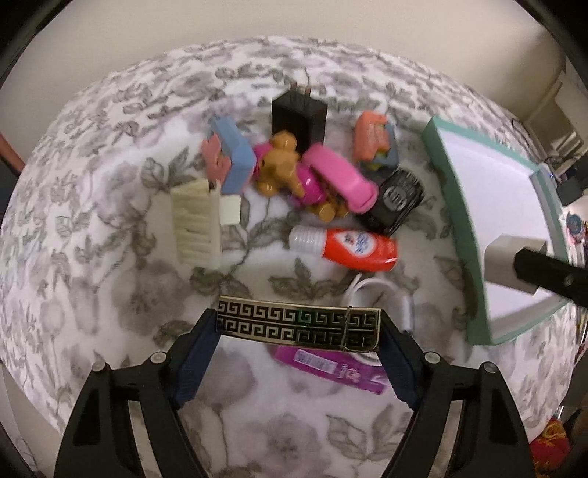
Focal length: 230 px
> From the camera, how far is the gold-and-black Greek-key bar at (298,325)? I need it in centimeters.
9.9 cm
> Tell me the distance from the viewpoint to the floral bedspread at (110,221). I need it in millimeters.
161 mm
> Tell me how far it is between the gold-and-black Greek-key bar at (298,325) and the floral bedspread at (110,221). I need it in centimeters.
19.6 cm
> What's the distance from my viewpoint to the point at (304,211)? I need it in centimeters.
16.9 cm
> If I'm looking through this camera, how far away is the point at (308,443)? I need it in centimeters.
11.8 cm
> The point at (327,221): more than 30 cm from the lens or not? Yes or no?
no
